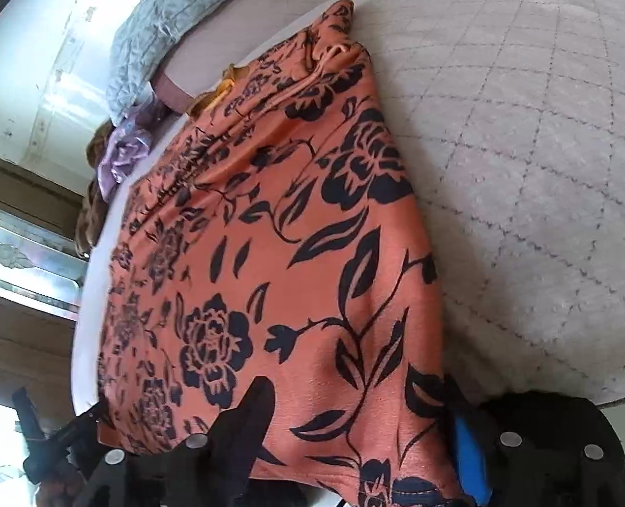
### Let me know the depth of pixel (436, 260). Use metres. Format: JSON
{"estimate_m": 0.112}

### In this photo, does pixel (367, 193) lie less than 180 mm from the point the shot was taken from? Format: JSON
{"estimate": true}

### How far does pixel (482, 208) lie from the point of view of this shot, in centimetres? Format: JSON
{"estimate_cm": 10.8}

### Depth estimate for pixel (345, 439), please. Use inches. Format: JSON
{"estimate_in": 3.9}

